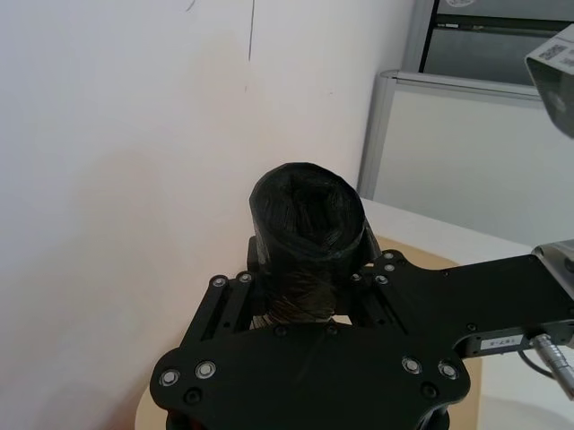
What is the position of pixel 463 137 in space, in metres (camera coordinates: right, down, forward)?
(0.340, -0.152, 0.674)

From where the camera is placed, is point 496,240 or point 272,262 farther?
point 496,240

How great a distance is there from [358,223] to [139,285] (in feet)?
0.670

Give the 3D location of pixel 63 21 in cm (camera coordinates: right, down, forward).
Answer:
(-10.6, -9.2, 16.5)

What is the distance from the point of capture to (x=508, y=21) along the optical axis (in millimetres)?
717

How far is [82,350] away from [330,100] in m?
0.426

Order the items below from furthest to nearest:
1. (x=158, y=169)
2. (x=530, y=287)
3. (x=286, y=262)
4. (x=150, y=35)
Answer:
(x=158, y=169) → (x=150, y=35) → (x=530, y=287) → (x=286, y=262)

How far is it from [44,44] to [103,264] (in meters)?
0.136

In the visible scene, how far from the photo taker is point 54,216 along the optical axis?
194 millimetres

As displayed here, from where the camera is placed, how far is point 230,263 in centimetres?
40.5

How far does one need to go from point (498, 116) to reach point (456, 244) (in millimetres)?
247

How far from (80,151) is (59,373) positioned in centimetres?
14.9

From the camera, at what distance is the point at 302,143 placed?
470mm

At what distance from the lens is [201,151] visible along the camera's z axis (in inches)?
11.42

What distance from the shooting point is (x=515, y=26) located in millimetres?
717

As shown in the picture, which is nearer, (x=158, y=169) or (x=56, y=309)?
(x=56, y=309)

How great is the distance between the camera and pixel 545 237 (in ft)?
2.309

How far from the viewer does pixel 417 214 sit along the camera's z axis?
74.1 centimetres

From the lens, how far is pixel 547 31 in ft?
2.301

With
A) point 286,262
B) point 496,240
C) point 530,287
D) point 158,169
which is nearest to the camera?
point 286,262

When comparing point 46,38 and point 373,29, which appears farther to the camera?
point 373,29

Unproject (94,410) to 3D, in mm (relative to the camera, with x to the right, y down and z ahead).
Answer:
(-149, 152, 272)

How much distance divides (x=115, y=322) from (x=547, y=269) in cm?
28.3
